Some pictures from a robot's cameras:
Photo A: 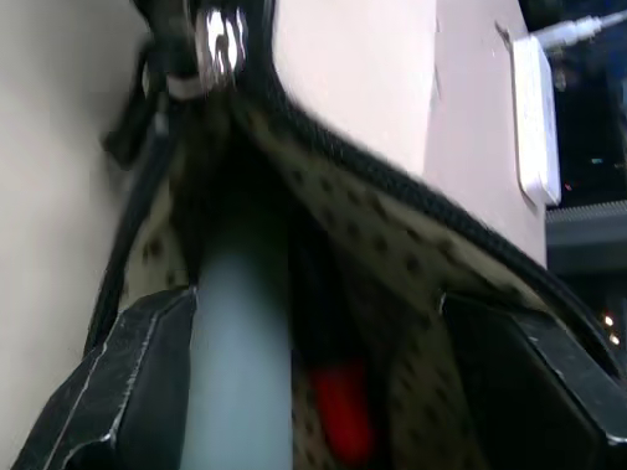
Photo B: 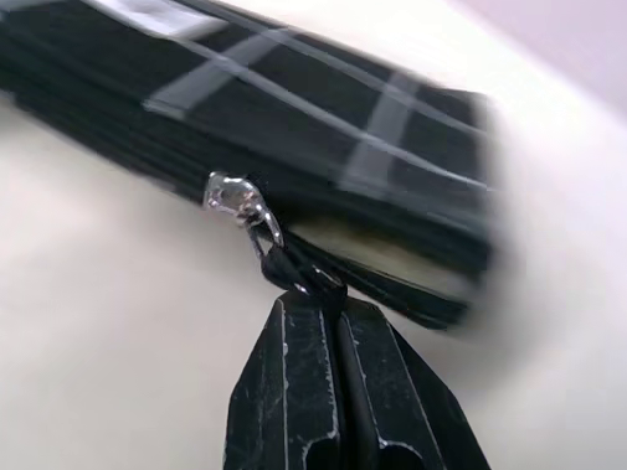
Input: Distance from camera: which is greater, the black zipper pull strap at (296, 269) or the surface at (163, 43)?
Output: The surface at (163, 43).
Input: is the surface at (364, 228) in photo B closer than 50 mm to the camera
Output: No.
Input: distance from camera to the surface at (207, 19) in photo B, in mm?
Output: About 152 mm.
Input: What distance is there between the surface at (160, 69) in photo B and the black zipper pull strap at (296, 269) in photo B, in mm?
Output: About 63 mm.
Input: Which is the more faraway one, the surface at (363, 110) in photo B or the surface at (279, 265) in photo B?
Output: The surface at (363, 110) in photo B.
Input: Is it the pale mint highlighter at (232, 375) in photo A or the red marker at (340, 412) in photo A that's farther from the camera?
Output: The red marker.
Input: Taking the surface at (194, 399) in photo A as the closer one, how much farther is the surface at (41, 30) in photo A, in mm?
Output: About 40 mm.
